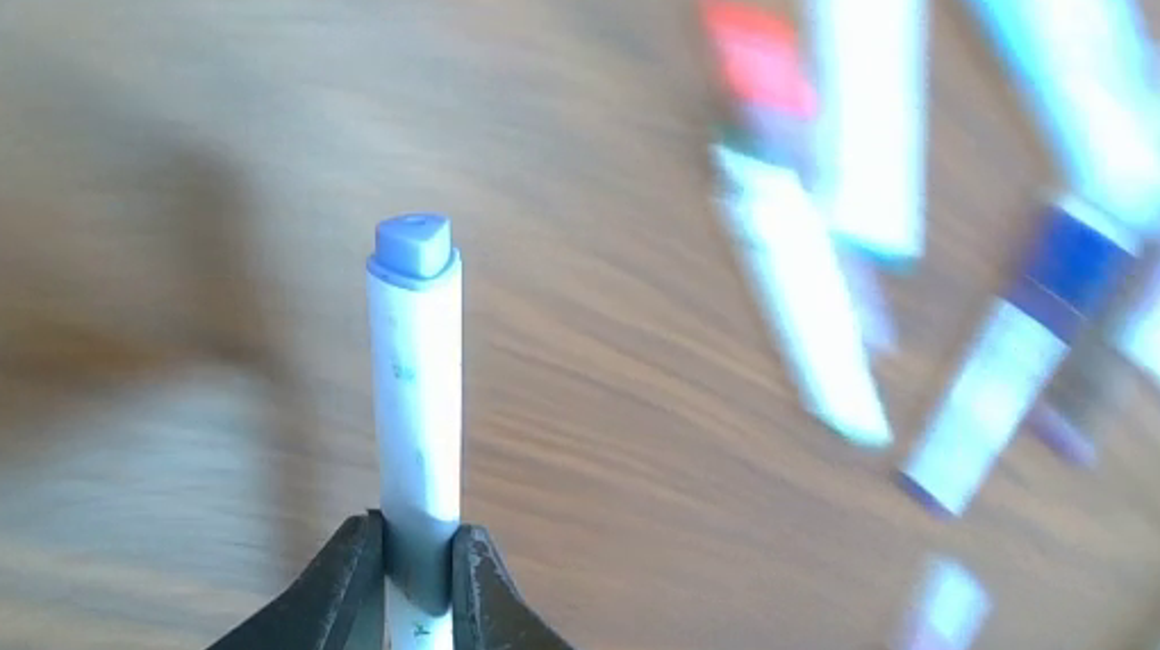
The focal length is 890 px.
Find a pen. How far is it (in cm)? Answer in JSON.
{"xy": [415, 269], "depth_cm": 11.5}
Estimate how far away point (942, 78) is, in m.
0.23
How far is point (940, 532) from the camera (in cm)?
32.1
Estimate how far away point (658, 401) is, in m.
0.23
